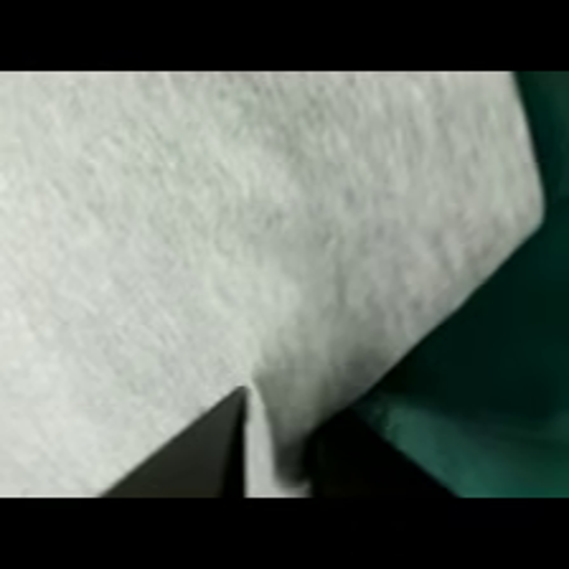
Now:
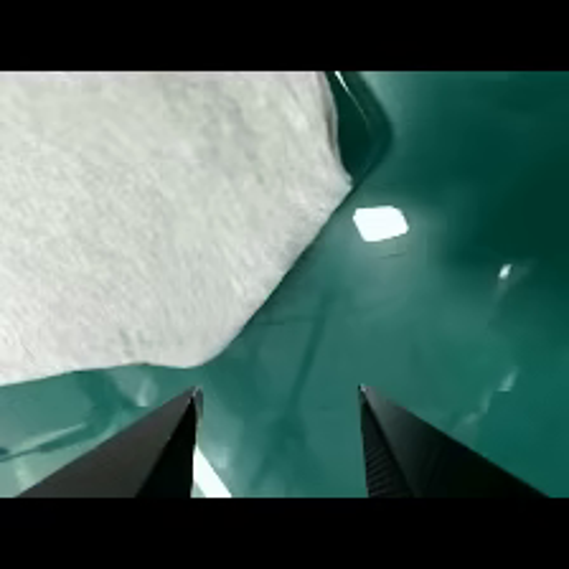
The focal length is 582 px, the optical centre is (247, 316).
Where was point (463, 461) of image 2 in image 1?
on the gripper
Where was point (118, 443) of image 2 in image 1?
on the gripper
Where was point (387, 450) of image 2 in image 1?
on the gripper
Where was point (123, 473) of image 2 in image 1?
on the gripper
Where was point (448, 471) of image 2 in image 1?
on the gripper
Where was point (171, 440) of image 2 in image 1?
on the gripper
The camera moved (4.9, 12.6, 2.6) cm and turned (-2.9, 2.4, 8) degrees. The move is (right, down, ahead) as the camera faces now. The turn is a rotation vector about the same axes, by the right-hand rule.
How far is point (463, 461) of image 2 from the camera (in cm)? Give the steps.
Same point in image 1: it moves with the camera, so can't triangulate
Depth by eye ≈ 12.2 cm
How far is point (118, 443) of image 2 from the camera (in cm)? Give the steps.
Same point in image 1: it moves with the camera, so can't triangulate
Depth by eye ≈ 12.4 cm
